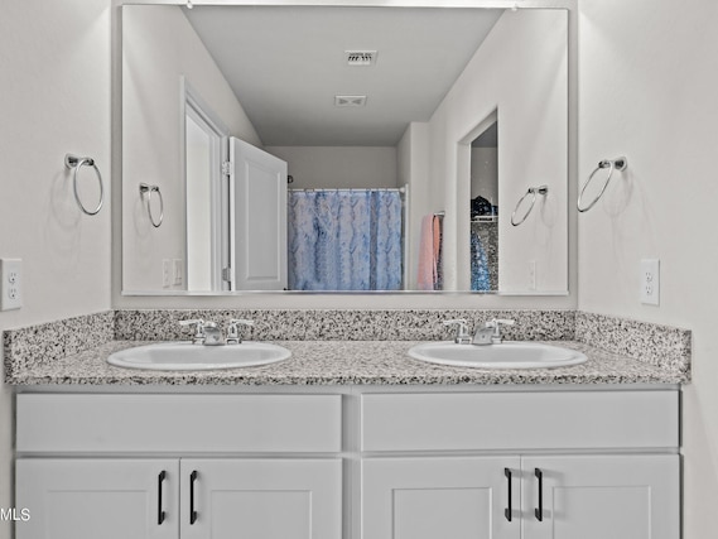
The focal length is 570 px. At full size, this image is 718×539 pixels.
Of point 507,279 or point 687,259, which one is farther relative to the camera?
point 507,279

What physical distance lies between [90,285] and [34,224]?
1.23 feet

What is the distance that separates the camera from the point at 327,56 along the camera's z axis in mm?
1902

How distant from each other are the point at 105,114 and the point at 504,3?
4.50 ft

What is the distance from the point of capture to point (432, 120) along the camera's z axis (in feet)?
6.27

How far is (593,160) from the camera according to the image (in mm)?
1833

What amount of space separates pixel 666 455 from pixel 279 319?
1.14 metres

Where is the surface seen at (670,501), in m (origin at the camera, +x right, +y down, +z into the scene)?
(0.74, 0.55, 1.37)

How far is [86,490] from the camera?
1.30m

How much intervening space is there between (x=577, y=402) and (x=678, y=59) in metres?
0.84

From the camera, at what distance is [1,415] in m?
1.26

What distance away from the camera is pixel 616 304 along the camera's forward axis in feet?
5.54

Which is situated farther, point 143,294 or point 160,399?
point 143,294

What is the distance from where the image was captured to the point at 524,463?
135 cm

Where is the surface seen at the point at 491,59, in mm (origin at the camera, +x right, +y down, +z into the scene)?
(443, -702, 1925)

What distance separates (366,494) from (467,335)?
2.18 feet

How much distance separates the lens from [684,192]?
4.44 feet

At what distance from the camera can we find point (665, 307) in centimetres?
144

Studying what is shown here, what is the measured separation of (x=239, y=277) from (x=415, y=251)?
0.60 metres

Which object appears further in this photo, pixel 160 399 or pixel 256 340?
pixel 256 340

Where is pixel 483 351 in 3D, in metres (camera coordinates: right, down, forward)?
(0.39, 0.25, 1.78)
